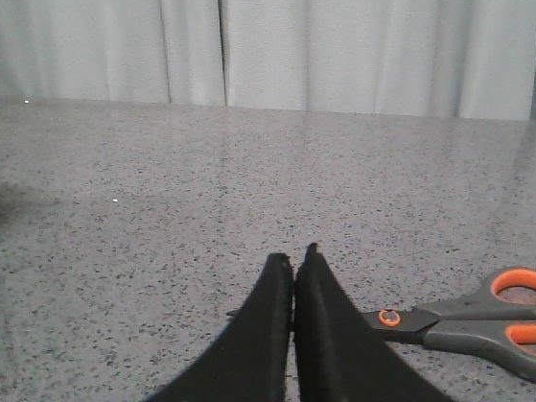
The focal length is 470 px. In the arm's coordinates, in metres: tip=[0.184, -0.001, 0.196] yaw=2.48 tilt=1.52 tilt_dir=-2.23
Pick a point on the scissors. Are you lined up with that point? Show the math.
Scissors: pixel (487, 320)
Spot straight below the gripper: below the picture
Gap right in the picture ≈ 0.102 m
Gap up in the picture ≈ 0.091 m
Picture right, in the arm's axes = (cos(yaw), sin(yaw)) = (cos(2.48), sin(2.48)) = (-0.789, 0.614)
Picture up, in the arm's axes = (-sin(yaw), cos(yaw)) = (-0.614, -0.789)
Move = gap right × picture right + gap up × picture up = 0.102 × (-0.789, 0.614) + 0.091 × (-0.614, -0.789) = (-0.136, -0.009) m
Goal = tip + move = (0.184, -0.001) + (-0.136, -0.009) = (0.048, -0.010) m
Distance to move = √((-0.136)² + (-0.009)²) = 0.136 m
Lined up (within 0.02 m)? 0.136 ≥ 0.02, so no
